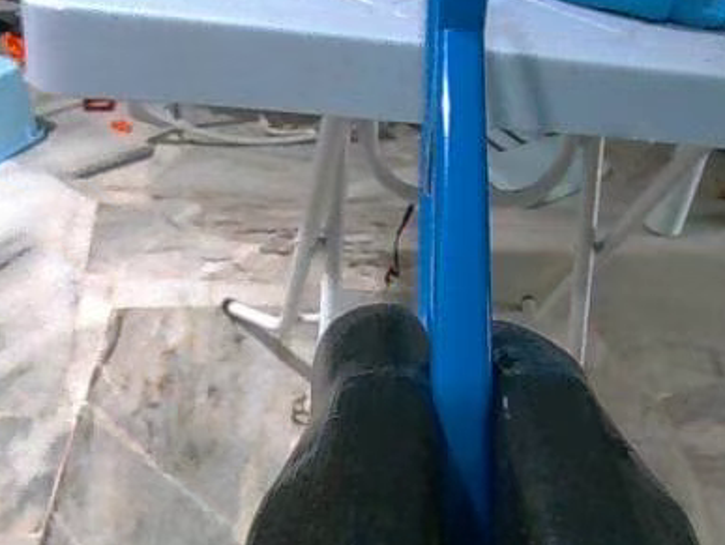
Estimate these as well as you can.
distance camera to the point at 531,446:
65 millimeters.
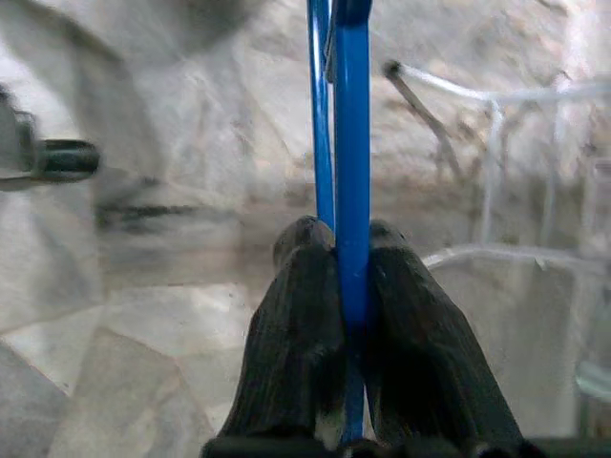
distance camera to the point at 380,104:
868 millimeters.
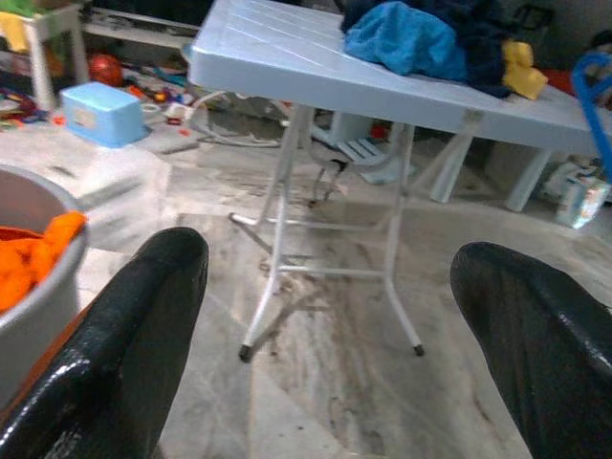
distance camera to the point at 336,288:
1221 millimeters.
